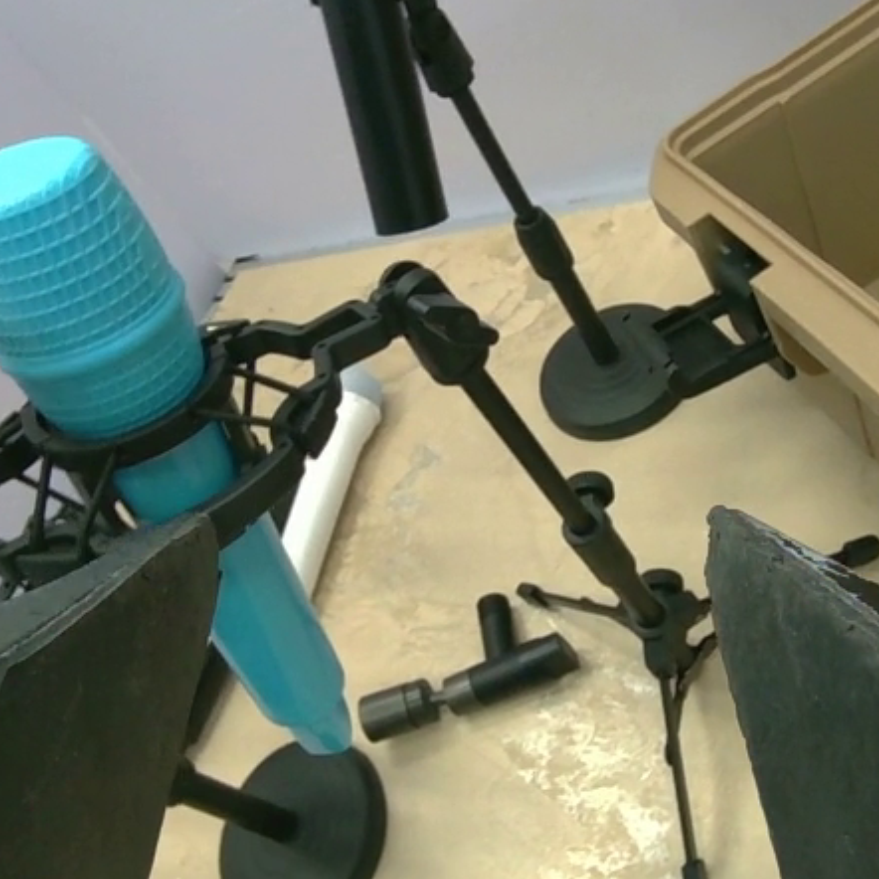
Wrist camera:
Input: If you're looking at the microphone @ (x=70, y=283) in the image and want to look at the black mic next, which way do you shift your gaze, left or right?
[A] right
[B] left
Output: [A] right
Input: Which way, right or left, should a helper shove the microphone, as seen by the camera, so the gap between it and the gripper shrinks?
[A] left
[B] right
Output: [B] right
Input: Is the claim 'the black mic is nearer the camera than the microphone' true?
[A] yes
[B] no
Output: [B] no
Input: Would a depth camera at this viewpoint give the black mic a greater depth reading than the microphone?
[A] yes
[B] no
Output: [A] yes
